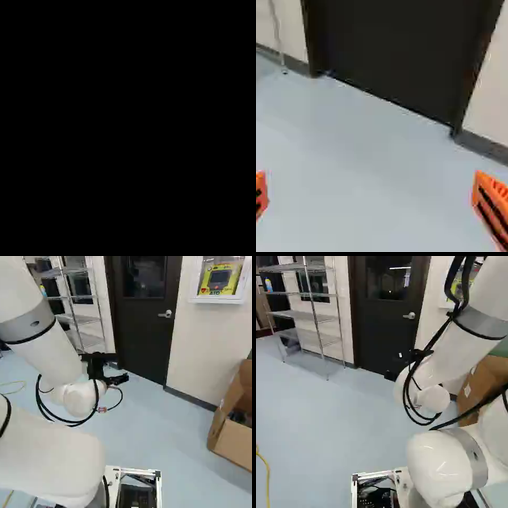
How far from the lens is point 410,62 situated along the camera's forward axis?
4.203 ft

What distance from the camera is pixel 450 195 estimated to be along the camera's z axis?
1.07m

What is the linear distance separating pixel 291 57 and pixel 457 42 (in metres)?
1.03

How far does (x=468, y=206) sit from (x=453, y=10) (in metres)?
0.74

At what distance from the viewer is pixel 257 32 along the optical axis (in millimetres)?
1679

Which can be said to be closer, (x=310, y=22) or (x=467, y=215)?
(x=467, y=215)

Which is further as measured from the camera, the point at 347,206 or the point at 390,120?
the point at 390,120

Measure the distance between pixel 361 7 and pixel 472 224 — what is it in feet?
3.36

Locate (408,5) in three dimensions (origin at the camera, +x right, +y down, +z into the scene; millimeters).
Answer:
(105, -502, 1128)

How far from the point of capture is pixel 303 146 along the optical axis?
47.04 inches

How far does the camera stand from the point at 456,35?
3.605 ft

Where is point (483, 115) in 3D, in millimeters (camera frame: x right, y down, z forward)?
(423, -43, 1182)

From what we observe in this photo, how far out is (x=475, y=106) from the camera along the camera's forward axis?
1.18m

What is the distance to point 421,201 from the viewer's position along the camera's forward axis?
1.04m

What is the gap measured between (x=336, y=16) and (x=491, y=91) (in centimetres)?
83.3

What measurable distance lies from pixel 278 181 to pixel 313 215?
211 millimetres

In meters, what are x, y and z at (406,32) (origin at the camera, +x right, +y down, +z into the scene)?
(0.106, -0.412, 1.200)

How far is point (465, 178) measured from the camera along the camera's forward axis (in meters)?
1.14

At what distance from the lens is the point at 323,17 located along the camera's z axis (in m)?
1.41

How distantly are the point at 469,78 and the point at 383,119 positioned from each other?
0.46 m
